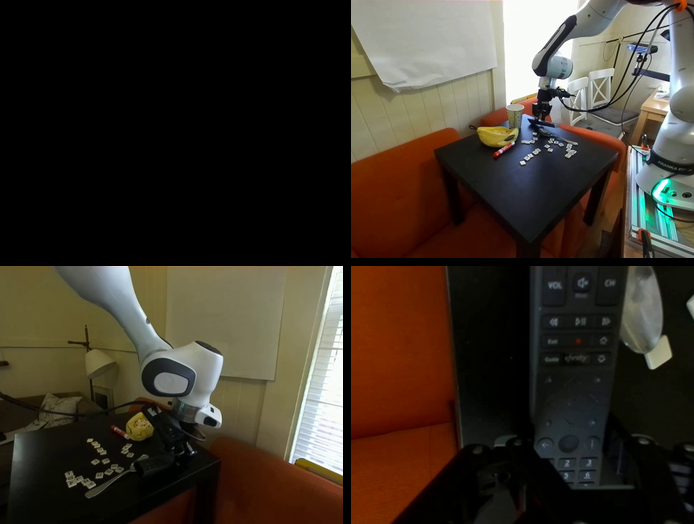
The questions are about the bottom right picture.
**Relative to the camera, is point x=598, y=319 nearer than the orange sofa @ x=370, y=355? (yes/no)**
Yes

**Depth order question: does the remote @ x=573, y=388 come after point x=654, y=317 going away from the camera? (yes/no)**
No

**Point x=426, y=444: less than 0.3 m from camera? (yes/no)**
No

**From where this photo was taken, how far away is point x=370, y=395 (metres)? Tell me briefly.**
Point x=370, y=395 appears at a camera distance of 0.566 m.

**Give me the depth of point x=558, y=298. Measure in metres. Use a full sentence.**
The distance between the camera and point x=558, y=298 comes out to 0.120 m.

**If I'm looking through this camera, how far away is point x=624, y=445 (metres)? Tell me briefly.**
Point x=624, y=445 appears at a camera distance of 0.131 m.

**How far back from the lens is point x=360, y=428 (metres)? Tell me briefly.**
In camera coordinates, point x=360, y=428 has a depth of 0.586 m.

